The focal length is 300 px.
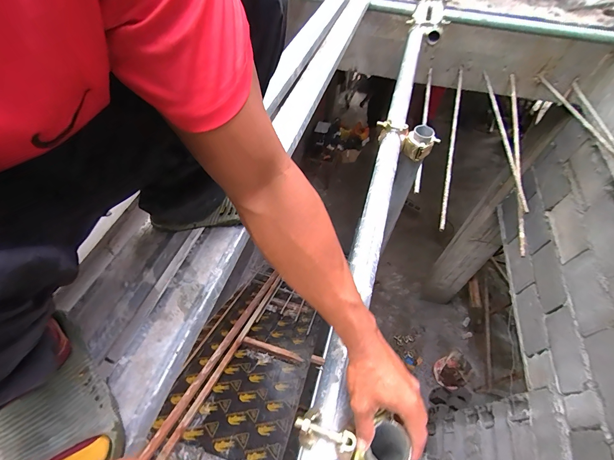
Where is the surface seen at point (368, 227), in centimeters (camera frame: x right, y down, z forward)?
(11.7, -0.4, 57.6)

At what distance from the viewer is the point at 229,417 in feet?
7.08

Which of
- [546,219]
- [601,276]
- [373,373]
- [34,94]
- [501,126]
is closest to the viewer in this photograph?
[34,94]

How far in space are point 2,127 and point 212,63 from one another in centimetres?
12.7

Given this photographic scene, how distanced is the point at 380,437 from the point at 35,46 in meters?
0.51

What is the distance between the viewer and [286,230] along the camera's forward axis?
0.981ft

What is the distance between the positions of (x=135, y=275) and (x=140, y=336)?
0.12m

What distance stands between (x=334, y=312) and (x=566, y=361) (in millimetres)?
2136

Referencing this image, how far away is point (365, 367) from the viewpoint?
13.40 inches

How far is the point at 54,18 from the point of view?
0.16 metres

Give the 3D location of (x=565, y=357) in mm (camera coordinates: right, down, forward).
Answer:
(1499, 743, 1759)

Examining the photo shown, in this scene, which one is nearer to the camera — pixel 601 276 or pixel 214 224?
pixel 214 224

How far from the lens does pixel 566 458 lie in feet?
5.24

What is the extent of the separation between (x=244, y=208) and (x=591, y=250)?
7.085 feet

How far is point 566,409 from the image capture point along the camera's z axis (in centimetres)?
165.6

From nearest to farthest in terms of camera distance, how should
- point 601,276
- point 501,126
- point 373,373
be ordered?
point 373,373
point 601,276
point 501,126

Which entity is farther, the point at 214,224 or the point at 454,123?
the point at 454,123

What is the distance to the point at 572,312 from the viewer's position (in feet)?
5.70

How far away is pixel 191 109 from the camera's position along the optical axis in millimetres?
219

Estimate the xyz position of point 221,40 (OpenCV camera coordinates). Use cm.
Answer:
(-6.0, -13.3, 21.2)

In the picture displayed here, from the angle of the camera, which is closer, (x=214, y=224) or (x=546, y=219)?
(x=214, y=224)

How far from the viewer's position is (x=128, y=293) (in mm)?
498

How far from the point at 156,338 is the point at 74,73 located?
0.39 m
